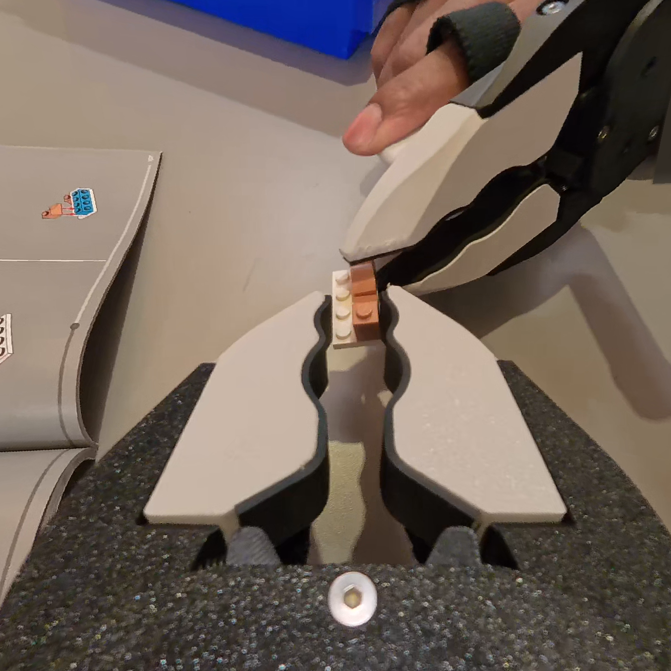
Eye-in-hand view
From the viewpoint of this photo, the point at (605,129) is 5 in away.
The point at (448,305) is at a depth of 9 in.
Along the camera's viewing axis, the point at (308,401) is 3 in out.
As for the point at (554,249) and the point at (24,54), the farther away is the point at (24,54).
The point at (122,458) appears at a camera distance of 3 in.
